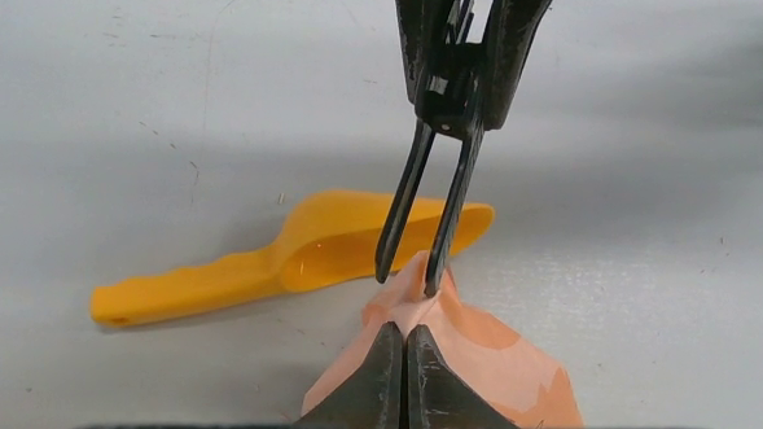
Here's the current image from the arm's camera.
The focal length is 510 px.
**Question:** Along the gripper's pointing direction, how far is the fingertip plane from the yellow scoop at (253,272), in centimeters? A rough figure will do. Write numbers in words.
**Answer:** Nine centimetres

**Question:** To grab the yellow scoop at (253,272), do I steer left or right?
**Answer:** Left

